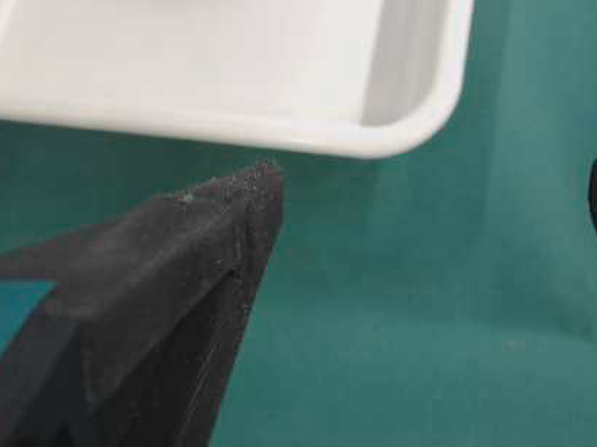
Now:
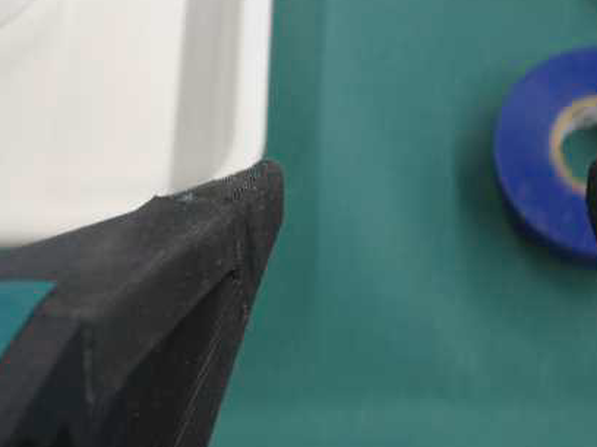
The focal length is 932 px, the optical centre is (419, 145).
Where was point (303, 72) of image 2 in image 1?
[489, 39]
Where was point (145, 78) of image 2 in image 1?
[347, 25]
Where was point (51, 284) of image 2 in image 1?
on the gripper
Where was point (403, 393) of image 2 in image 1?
[550, 333]
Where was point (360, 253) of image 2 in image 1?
[524, 205]
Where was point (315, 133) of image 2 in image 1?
[494, 94]
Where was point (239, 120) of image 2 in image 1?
[441, 67]
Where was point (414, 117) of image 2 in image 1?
[586, 92]
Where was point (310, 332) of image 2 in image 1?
[472, 267]
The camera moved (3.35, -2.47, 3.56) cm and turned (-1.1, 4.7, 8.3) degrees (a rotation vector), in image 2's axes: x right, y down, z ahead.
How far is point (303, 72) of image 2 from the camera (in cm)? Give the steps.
Match in image 1: (489, 39)
Lens distortion: small
Without the rotation = (489, 39) rotated by (1.1, -4.7, -8.3) degrees = (395, 18)
Parallax in x = 395 - 303 = 92 px
Pixels from centre = 395 - 419 = -24 px
Depth = (focal length * move right - pixels from centre * move ahead) / parallax = (932 * 3.35 - (-24) * 3.56) / 92 = (3122.2 - (-85.44)) / 92 = 3207.64 / 92 = 34.9 cm
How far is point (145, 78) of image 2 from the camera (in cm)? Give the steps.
Match in image 1: (347, 25)
Lens distortion: small
Without the rotation = (347, 25) rotated by (1.1, -4.7, -8.3) degrees = (251, 23)
Parallax in x = 251 - 145 = 106 px
Pixels from centre = 251 - 419 = -168 px
Depth = (focal length * move right - pixels from centre * move ahead) / parallax = (932 * 3.35 - (-168) * 3.56) / 106 = (3122.2 - (-598.08)) / 106 = 3720.28 / 106 = 35.1 cm
